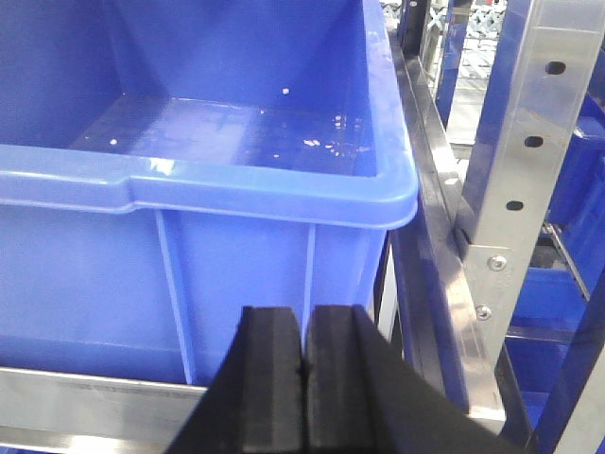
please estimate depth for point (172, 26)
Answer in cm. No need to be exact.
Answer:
59 cm
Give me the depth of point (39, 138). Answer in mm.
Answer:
472 mm
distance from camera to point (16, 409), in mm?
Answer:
292 mm
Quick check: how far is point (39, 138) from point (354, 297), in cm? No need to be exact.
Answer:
39 cm
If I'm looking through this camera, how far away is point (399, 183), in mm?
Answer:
195 mm
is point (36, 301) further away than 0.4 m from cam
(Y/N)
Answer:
N
